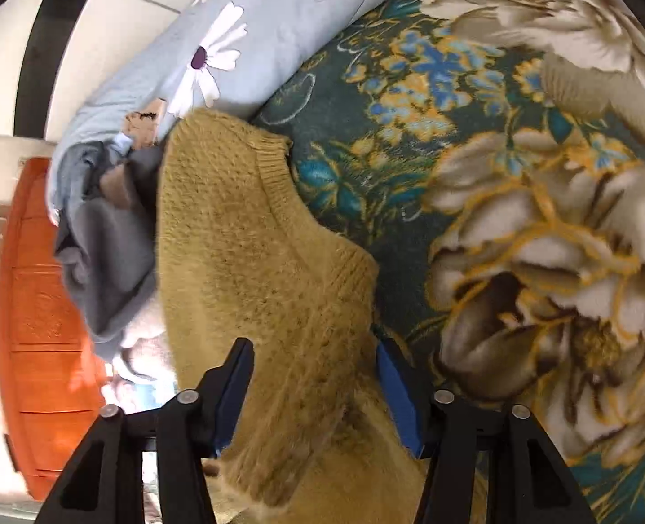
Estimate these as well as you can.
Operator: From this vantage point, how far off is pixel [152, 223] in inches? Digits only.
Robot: 10.4
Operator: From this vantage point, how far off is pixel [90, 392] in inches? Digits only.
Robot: 29.6
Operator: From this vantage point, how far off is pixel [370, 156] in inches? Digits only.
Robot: 7.2
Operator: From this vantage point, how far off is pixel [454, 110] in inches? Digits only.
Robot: 5.7
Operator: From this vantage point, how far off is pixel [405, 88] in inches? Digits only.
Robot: 6.5
